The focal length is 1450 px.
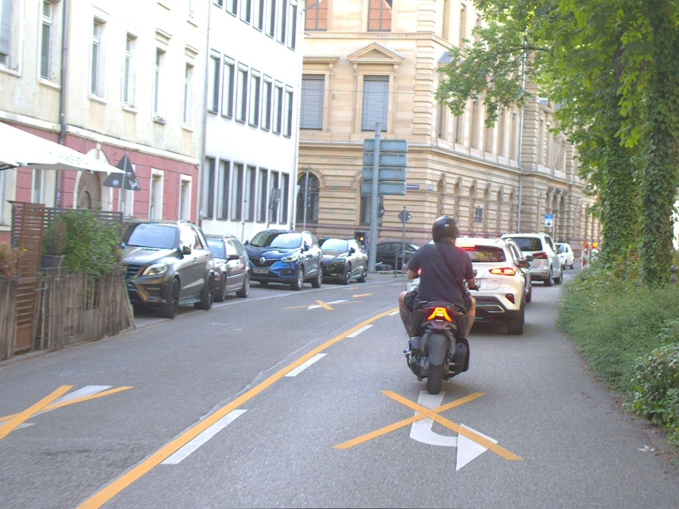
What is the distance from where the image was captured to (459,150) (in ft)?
239

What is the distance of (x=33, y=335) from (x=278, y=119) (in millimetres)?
37935

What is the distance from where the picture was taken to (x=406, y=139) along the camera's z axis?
2262 inches

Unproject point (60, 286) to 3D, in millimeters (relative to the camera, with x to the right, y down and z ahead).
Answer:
(-3522, 398, 18335)

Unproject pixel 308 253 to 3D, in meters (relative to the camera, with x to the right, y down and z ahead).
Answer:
(-0.85, -0.04, 39.28)

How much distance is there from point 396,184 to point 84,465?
48.3m

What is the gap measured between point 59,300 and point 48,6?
14.9m

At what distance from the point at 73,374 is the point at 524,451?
22.6 ft

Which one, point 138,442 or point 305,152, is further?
point 305,152

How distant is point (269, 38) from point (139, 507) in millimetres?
45333

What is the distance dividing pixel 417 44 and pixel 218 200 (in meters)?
25.7

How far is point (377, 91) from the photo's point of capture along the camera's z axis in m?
71.6

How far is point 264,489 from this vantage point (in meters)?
8.61

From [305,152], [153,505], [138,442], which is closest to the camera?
[153,505]

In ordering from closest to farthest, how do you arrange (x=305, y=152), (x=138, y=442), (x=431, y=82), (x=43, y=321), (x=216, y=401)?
(x=138, y=442) → (x=216, y=401) → (x=43, y=321) → (x=305, y=152) → (x=431, y=82)

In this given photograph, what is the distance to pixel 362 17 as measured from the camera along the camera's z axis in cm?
7174

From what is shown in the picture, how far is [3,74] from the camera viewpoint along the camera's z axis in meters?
29.3

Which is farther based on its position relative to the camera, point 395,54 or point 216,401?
point 395,54

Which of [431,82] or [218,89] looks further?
[431,82]

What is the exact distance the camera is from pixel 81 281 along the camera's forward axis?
19282 mm

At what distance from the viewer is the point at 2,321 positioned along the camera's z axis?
16.0m

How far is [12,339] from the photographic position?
54.4ft

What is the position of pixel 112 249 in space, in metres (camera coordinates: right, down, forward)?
(-3.22, -0.08, 20.64)
